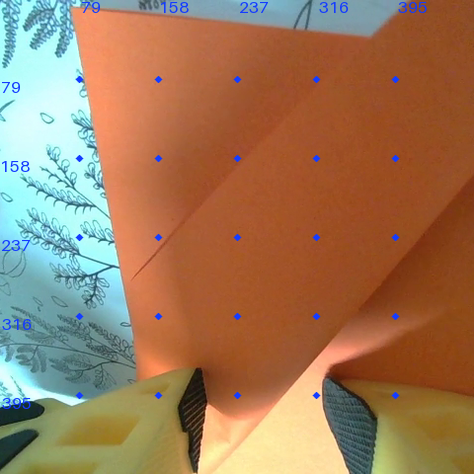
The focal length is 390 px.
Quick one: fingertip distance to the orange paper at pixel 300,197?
That's about 0.050 m.
